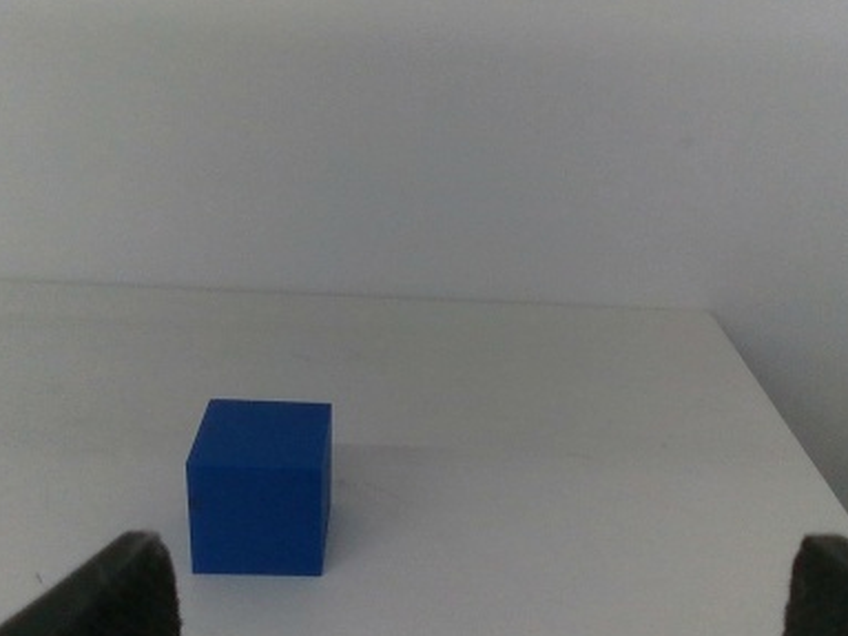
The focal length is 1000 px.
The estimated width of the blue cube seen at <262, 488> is 5.4 cm.
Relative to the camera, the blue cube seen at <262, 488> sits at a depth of 37.4 cm.
